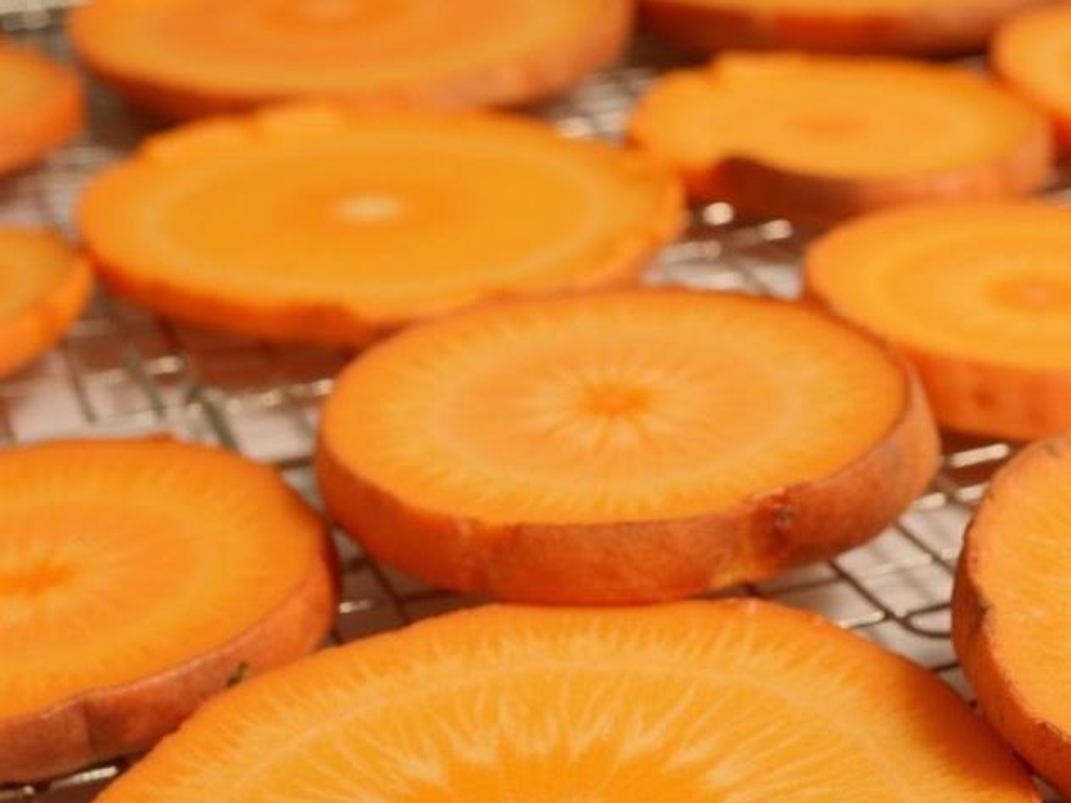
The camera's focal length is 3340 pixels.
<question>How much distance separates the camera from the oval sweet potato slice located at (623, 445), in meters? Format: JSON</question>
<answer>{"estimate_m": 0.315}</answer>
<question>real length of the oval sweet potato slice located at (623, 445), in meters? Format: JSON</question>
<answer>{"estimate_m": 0.058}</answer>
